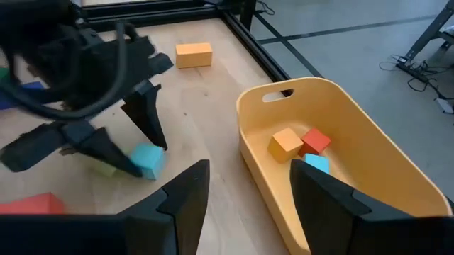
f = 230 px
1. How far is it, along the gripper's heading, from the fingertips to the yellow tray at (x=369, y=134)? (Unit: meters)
0.148 m
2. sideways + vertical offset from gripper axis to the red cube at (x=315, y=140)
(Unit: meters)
0.101 m right, 0.061 m down
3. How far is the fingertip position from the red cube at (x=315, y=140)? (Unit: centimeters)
21.1 cm
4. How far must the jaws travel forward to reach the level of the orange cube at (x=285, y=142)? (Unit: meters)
0.167 m
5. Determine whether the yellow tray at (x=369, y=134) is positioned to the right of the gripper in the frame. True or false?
True
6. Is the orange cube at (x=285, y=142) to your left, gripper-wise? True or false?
False
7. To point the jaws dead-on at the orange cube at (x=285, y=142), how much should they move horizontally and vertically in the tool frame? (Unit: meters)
0.061 m right, 0.061 m down
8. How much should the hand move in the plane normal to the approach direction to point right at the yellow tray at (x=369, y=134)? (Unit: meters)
0.151 m right, 0.042 m down
